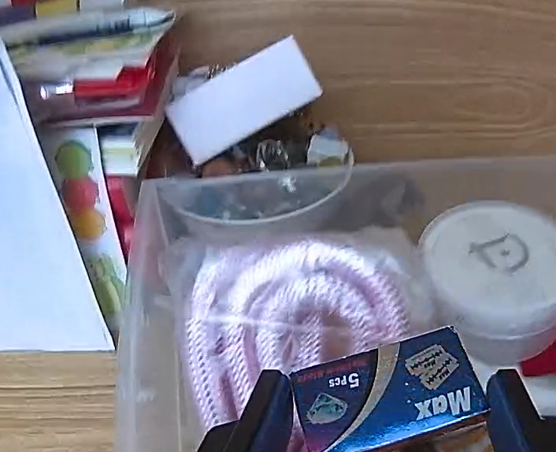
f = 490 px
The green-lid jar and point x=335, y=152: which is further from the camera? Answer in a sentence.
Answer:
I don't see a green-lid jar.
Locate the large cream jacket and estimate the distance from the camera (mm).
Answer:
There isn't a large cream jacket in this view.
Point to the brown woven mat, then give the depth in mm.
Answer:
I'd need a view that shows the brown woven mat, and this one doesn't.
